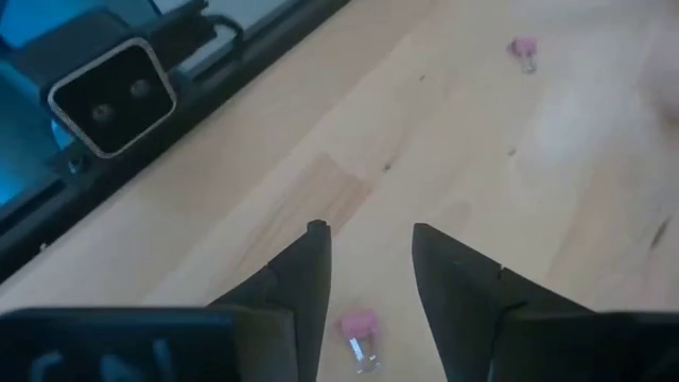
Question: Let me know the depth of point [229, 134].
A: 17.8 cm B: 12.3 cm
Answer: A

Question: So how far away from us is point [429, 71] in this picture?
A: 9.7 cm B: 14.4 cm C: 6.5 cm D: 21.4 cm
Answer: D

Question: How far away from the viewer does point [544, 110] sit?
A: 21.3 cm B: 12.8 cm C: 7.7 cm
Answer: A

